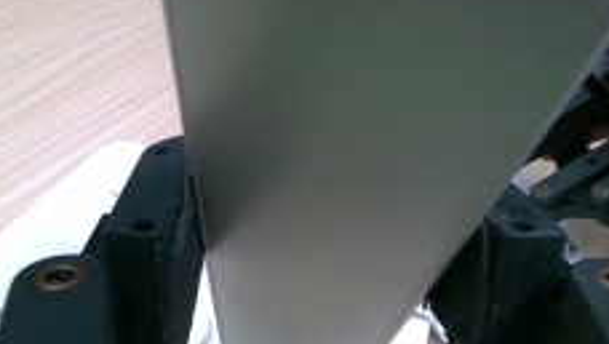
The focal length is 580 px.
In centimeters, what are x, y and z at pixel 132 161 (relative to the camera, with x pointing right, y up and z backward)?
(-8.7, 0.5, -28.7)

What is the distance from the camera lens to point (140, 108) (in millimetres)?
331

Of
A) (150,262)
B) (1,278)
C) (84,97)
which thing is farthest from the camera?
(84,97)

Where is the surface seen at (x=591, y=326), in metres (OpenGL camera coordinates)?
(0.032, -0.017, -0.068)

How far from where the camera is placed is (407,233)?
77mm

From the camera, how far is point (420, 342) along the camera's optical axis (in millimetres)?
229

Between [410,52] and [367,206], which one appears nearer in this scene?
[410,52]

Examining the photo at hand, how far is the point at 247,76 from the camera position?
0.210 ft

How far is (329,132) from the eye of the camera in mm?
66

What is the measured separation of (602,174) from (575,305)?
193mm

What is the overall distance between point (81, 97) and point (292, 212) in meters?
0.281

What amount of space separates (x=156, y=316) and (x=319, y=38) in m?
0.044

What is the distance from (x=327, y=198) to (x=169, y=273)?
0.024 m

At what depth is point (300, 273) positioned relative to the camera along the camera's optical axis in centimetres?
9.6

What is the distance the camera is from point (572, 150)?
279 millimetres

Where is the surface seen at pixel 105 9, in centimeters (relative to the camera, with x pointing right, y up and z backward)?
(-14.7, 12.0, -41.3)

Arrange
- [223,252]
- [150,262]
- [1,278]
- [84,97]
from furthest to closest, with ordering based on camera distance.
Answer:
[84,97]
[1,278]
[223,252]
[150,262]

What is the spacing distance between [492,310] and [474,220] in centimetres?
1.9

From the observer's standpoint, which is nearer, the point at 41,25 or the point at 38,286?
the point at 38,286

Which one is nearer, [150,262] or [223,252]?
[150,262]

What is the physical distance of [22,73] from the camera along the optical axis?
0.335 meters

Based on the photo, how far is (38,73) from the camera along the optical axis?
0.338 metres

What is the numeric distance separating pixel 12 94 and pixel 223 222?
0.277m
